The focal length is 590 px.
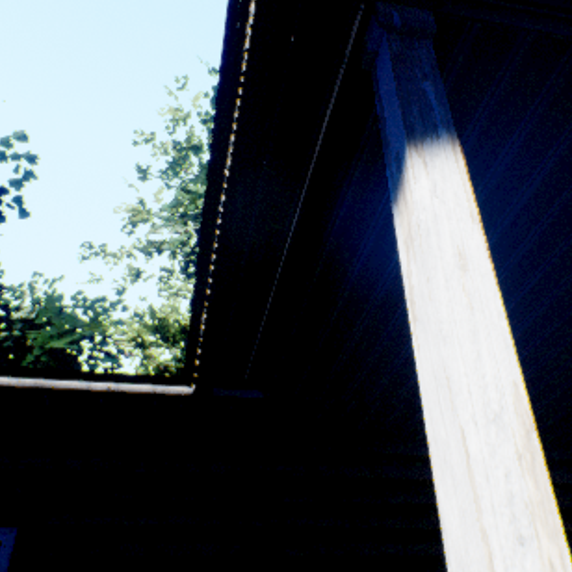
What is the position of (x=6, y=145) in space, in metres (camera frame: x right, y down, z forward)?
(-17.87, -9.13, 38.22)

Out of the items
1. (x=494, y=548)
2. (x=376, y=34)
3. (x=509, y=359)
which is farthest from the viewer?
(x=376, y=34)

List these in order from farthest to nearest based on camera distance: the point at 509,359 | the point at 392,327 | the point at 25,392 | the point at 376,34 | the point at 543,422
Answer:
the point at 543,422 → the point at 25,392 → the point at 392,327 → the point at 376,34 → the point at 509,359

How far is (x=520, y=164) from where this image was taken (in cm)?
307

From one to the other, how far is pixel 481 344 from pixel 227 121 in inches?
68.0

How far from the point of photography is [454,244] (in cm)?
167

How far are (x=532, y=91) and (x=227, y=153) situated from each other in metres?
1.49

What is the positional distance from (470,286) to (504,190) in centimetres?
188

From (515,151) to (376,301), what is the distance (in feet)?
5.27

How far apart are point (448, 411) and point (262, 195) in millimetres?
2064

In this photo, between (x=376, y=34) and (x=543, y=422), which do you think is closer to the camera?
(x=376, y=34)

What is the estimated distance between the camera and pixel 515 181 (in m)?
3.18

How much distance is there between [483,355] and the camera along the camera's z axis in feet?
4.90

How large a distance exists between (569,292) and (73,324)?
3361cm

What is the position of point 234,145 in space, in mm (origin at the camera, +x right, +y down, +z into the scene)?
(-239, -672, 2773)

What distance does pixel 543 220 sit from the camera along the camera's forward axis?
347 cm

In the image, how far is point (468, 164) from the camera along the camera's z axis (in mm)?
3067

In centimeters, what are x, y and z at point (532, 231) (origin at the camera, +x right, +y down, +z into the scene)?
(152, -34, 357)

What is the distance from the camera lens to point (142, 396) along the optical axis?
5.30 m

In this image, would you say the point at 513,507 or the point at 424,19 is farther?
the point at 424,19

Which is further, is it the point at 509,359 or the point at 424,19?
the point at 424,19

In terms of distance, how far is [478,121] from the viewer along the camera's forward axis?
2.81 meters

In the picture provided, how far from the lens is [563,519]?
21.6ft
